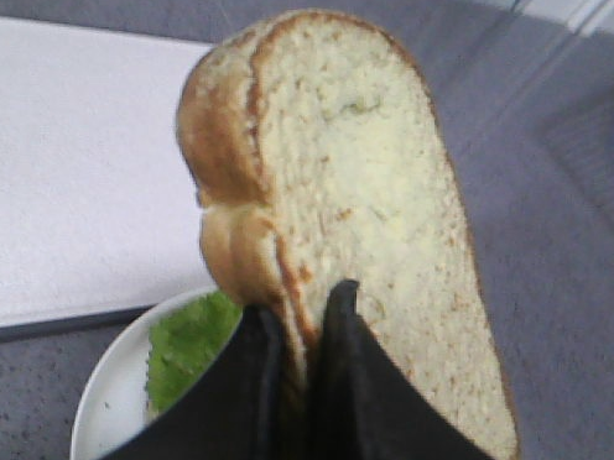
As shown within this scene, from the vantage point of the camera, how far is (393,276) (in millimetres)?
148

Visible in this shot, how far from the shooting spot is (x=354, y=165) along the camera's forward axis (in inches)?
5.67

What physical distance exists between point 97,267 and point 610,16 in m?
0.973

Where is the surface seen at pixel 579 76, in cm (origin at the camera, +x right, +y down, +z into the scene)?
(38.6, -21.8, 85.9)

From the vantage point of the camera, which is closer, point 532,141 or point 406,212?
point 406,212

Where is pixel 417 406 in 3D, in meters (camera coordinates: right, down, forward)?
(0.016, 0.025, 0.087)

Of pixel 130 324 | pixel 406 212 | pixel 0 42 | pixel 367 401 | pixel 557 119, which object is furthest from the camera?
pixel 557 119

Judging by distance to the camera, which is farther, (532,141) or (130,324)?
(532,141)

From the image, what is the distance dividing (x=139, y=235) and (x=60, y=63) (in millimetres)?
144

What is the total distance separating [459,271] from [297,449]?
0.084m

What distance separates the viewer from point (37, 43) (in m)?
0.410

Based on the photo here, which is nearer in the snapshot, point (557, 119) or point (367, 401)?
point (367, 401)

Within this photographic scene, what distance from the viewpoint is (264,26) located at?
0.136 m

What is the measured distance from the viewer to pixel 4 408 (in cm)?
27.6

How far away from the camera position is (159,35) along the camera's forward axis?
0.484 meters

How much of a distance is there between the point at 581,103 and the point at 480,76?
0.578 feet

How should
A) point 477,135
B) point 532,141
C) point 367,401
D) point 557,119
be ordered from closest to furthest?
point 367,401, point 477,135, point 532,141, point 557,119

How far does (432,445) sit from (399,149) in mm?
99

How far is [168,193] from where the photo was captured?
1.258ft

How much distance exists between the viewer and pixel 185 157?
0.405 ft

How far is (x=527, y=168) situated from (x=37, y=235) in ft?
1.571

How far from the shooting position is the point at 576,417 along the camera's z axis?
0.434 metres

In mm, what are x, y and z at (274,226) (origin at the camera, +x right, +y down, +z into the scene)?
(-6, -1, 114)
